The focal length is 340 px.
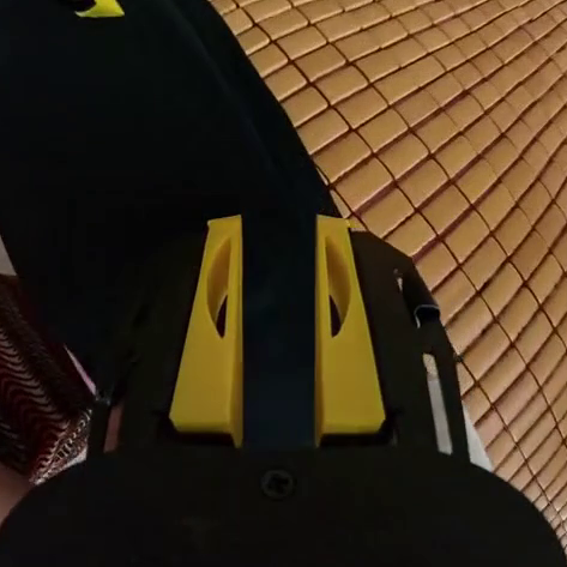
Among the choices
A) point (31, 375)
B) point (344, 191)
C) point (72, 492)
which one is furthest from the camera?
point (31, 375)

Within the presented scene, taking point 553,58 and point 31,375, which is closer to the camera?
point 553,58

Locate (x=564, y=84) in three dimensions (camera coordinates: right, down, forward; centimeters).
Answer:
(34.6, -22.2, 27.5)

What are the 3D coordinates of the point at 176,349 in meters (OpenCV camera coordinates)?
(-0.025, 0.016, 0.077)

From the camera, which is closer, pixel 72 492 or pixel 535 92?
pixel 72 492

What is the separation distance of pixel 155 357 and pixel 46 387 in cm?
52.1

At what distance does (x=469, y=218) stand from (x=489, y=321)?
8.5cm

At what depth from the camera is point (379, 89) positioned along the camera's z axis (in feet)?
0.821

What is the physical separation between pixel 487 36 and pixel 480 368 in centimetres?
35.1

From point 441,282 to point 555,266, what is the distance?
0.129m

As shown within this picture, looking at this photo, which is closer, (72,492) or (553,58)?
(72,492)

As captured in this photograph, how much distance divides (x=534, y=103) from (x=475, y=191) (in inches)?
6.19

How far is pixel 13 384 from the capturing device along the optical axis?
15.33 inches

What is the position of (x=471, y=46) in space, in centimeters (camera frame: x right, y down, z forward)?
(20.7, -24.4, 26.8)

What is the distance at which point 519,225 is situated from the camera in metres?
0.252

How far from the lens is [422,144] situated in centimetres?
25.0

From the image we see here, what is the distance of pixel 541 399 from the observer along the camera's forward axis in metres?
0.240

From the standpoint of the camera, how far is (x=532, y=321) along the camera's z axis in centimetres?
24.5

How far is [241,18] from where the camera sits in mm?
242

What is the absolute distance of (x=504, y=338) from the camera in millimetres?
242

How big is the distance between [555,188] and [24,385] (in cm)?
70.7

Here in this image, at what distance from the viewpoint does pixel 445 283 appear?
9.53 inches

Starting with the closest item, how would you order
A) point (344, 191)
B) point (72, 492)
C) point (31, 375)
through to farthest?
1. point (72, 492)
2. point (344, 191)
3. point (31, 375)
